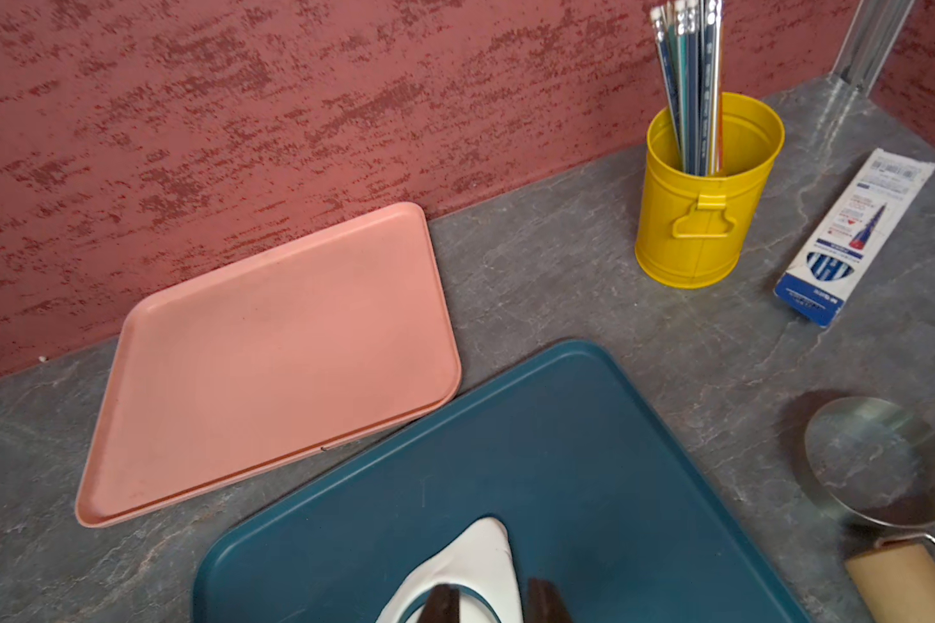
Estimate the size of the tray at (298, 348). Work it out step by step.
True size ≈ 38.2 cm
Opposite edges: (98, 419), (443, 297)
Size in pixels = √((443 - 98)² + (419 - 297)²) = 366 px
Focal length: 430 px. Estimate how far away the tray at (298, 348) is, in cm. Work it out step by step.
Depth = focal length × true size / size in pixels = 430 × 38.2 / 366 = 44.9 cm
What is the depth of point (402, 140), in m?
0.457
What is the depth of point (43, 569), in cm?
38.9
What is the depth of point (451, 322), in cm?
42.7
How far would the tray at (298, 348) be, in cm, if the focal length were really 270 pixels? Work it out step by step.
Depth = focal length × true size / size in pixels = 270 × 38.2 / 366 = 28.2 cm
